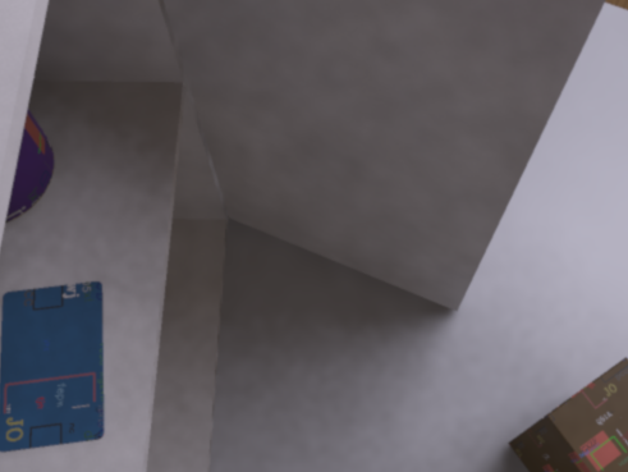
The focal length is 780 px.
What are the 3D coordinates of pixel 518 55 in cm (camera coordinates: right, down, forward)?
(8.9, -7.9, 33.7)

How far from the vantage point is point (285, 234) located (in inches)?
26.04

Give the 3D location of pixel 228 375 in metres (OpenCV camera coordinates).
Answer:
(-0.069, 0.112, 0.634)

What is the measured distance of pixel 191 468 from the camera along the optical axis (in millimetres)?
599

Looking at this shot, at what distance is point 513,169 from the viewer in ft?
1.37

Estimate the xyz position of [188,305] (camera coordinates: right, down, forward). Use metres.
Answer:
(-0.103, 0.057, 0.649)

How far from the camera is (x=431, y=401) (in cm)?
62.2

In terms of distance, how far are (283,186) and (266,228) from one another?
0.331ft

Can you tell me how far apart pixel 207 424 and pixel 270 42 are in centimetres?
32.3

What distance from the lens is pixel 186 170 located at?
0.60 metres

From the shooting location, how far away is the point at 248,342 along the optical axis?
64.5cm

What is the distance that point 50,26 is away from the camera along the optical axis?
43.9 cm

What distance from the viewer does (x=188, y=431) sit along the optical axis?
60.9 cm

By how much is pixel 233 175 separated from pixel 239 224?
0.10 m

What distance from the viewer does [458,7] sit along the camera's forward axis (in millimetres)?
327
